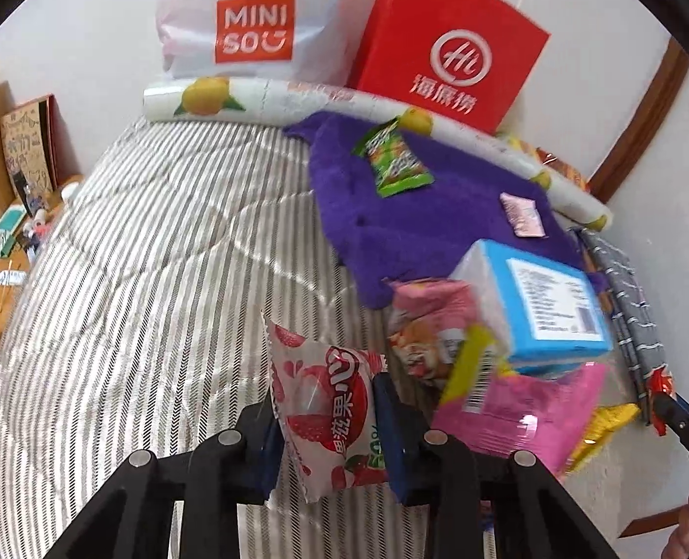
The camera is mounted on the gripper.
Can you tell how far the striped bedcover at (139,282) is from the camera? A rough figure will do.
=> about 17 cm
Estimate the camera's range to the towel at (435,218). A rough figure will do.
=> about 30 cm
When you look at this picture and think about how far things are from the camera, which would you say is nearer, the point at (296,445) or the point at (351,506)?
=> the point at (296,445)
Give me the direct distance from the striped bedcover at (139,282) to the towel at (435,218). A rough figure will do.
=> about 27 cm
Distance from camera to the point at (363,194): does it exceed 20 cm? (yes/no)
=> yes
